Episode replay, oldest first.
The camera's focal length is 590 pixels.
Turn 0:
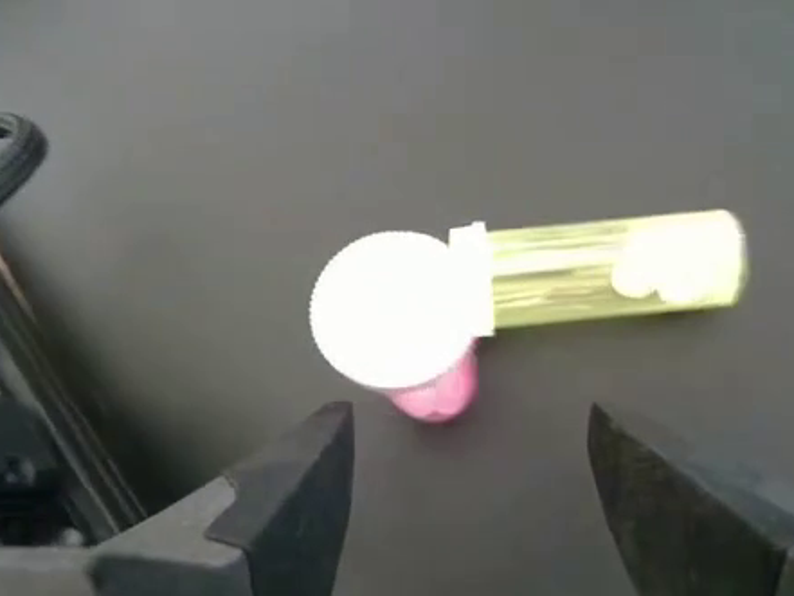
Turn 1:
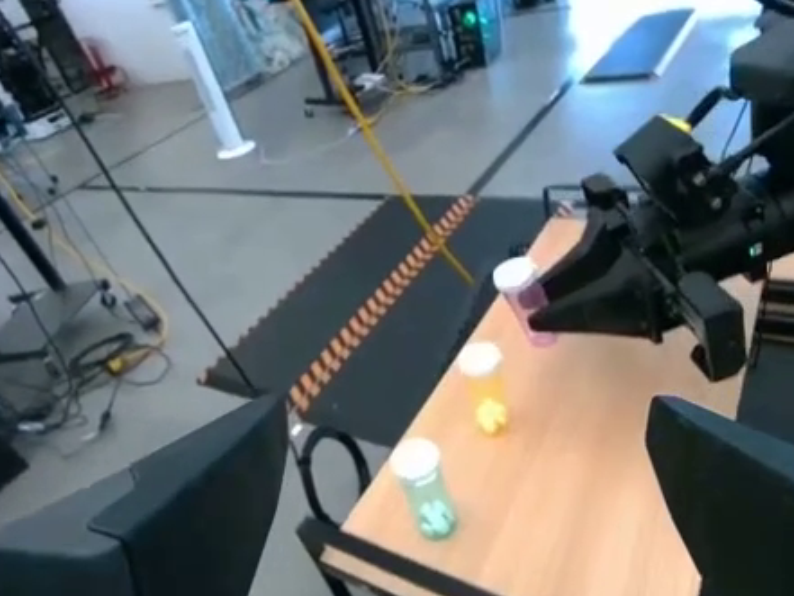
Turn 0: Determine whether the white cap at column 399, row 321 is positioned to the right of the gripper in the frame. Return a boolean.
false
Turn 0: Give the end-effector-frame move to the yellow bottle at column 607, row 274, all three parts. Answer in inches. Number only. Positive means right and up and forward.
1.4, 0.8, 1.4
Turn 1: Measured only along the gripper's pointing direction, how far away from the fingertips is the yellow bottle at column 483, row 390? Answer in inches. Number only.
9.3
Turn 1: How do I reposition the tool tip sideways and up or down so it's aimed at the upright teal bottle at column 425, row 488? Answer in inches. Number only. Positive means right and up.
-0.1, -5.1
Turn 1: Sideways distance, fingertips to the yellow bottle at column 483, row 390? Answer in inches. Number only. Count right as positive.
1.3
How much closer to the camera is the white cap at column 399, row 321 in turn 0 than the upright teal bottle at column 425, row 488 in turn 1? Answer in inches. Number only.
8.6
